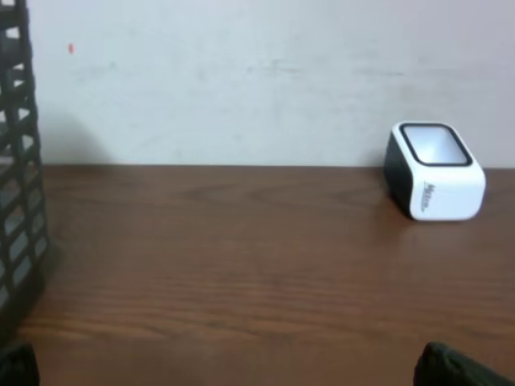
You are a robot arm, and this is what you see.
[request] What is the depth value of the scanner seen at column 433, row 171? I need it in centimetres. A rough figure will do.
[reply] The scanner seen at column 433, row 171 sits about 45 cm away.
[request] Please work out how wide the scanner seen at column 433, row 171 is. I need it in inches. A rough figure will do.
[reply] I'd say 5 in.
